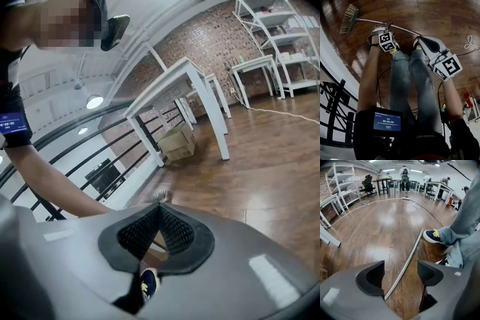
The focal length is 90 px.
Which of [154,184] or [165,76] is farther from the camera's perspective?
[154,184]

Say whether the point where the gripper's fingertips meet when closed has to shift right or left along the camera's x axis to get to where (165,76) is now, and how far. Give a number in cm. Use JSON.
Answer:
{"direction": "right", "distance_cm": 3.8}

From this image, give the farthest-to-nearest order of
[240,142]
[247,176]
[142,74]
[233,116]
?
[142,74], [233,116], [240,142], [247,176]

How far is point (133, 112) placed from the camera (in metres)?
0.840

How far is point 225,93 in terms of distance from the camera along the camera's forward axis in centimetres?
148.4

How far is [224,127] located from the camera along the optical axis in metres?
0.882

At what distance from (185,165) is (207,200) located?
442 mm

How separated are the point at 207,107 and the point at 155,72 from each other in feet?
7.890

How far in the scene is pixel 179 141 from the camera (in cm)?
88.7

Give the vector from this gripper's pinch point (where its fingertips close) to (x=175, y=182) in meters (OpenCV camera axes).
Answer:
(0.132, 0.133, 0.653)

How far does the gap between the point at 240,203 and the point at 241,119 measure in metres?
1.196

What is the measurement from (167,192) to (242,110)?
5.845 ft

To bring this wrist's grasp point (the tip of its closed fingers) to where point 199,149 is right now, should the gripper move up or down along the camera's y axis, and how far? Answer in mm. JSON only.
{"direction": "up", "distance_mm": 162}

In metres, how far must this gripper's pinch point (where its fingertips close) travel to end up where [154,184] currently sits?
0.821

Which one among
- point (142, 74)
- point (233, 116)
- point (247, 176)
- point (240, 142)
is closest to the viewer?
point (247, 176)

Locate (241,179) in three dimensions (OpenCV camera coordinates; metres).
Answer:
(0.456, 0.109, 0.426)

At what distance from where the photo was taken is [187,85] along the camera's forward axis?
2.369 feet

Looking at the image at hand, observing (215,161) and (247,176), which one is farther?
(215,161)

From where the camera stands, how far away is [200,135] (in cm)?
126.6

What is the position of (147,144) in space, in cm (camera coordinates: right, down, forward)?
(-13.5, -17.7, 102.9)

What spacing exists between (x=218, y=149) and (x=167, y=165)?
559 millimetres

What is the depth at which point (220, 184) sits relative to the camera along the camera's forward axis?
49.3cm

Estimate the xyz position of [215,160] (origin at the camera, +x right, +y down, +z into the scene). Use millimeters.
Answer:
(442, 9, 690)

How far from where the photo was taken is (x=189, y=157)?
964 mm

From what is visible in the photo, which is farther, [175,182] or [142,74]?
[142,74]

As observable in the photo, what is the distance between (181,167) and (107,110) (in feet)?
3.345

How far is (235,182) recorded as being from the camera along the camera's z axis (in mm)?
433
